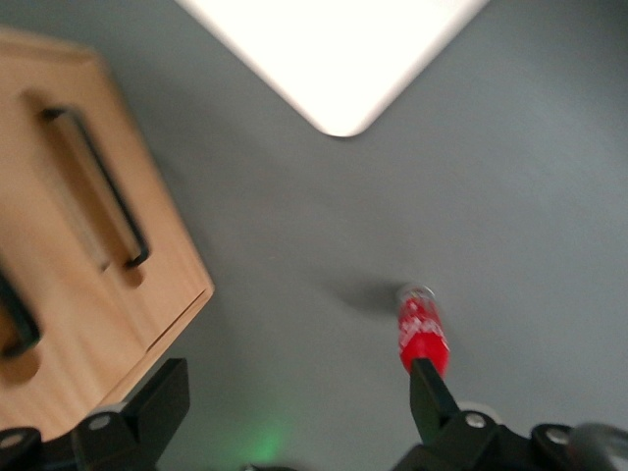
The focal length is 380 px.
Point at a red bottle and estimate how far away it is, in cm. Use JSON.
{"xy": [422, 338], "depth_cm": 39.7}
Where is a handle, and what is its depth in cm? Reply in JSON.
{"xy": [51, 113], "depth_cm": 35.8}
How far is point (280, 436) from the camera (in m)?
0.637
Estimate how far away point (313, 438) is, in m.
0.628
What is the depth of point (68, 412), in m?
0.286
